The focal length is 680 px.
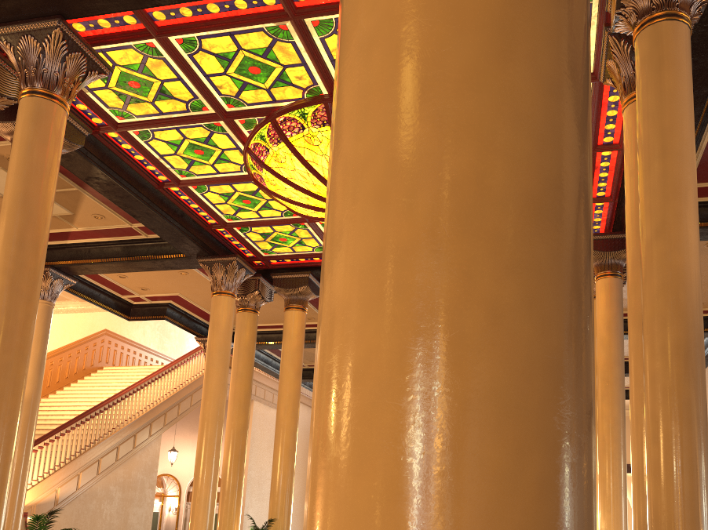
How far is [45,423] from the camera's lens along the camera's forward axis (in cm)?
1601

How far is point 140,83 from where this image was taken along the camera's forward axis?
7.19 m

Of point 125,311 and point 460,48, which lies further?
point 125,311

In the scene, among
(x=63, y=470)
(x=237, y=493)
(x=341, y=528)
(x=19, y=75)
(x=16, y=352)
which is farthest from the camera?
(x=63, y=470)

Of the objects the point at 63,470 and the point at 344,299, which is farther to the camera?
the point at 63,470

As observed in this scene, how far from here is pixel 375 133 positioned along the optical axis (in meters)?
0.83

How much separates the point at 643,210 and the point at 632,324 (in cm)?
96

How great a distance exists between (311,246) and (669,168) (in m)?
7.01

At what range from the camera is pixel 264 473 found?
21780 mm

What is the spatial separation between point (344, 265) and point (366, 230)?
47 millimetres

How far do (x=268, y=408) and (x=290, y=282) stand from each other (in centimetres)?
1241

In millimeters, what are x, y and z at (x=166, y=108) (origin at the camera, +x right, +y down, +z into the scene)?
(-1924, -1554, 7554)

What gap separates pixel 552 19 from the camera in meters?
0.86

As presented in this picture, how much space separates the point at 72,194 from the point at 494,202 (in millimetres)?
9687

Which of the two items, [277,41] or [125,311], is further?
[125,311]

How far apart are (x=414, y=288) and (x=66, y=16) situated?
6012 mm

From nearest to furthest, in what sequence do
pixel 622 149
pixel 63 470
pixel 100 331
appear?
pixel 622 149 < pixel 63 470 < pixel 100 331

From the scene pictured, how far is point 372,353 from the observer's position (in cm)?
73

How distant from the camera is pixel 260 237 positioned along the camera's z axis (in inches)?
415

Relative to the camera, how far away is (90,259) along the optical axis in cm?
1118

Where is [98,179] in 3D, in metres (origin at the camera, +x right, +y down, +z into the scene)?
(-2.96, -0.94, 8.50)

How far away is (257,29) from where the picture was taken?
634cm

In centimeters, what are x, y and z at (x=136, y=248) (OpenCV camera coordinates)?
(-331, -22, 1097)
